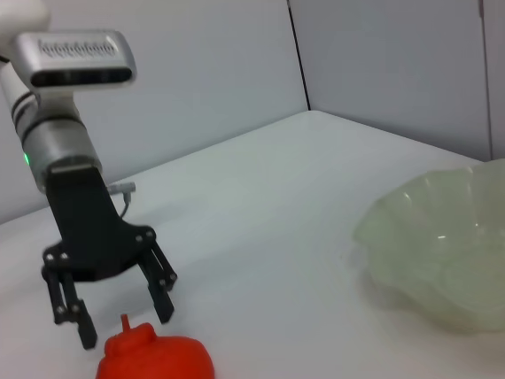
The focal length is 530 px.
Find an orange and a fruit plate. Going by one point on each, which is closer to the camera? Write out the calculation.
Orange: at (155, 369), depth ~ 37.1 cm
Fruit plate: at (442, 241), depth ~ 50.6 cm
Compare the depths: 37.1 < 50.6
Closer: orange
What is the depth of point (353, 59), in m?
0.836
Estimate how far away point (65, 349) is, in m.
0.516
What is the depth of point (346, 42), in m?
0.832
